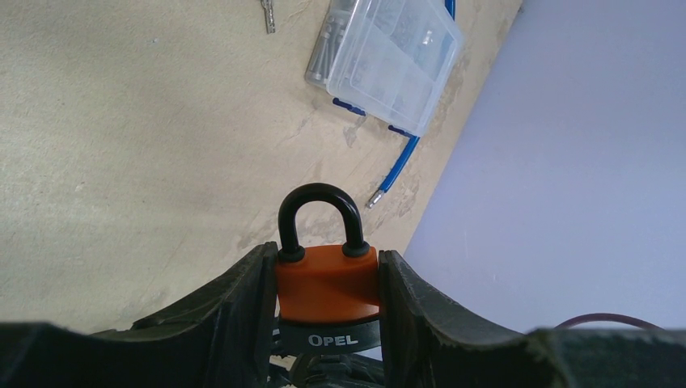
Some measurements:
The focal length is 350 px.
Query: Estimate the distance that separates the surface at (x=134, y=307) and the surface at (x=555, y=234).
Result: I'd say 659mm.
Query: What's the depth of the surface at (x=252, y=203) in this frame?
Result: Looks like 328mm.
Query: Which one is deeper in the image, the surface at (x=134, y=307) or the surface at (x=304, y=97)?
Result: The surface at (x=304, y=97) is deeper.
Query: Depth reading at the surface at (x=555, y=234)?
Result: 635mm.
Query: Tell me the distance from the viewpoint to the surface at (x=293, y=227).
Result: It's 134mm away.
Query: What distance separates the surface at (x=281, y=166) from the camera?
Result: Approximately 338mm.
